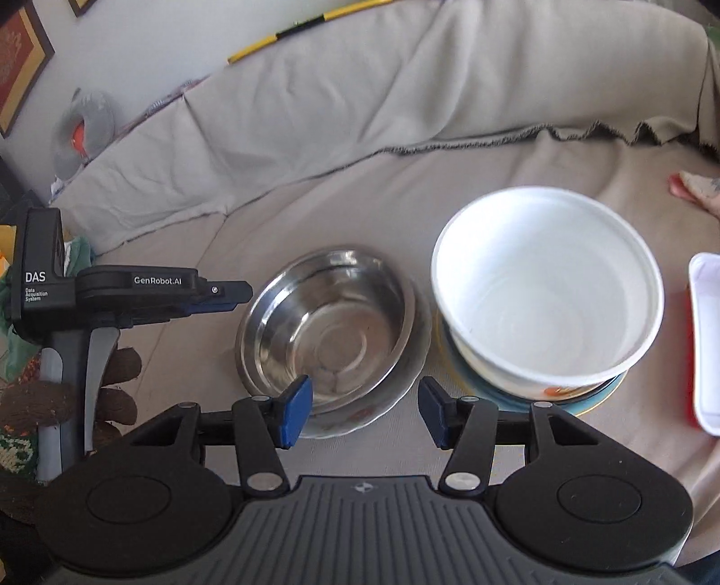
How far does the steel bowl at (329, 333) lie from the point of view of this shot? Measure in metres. 0.322 m.
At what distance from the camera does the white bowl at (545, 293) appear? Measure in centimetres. 23.0 cm.
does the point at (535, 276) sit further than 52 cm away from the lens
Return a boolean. False
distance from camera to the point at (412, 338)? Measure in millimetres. 253 mm.
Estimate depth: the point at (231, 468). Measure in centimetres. 27.8 cm.
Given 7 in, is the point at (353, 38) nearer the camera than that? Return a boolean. False
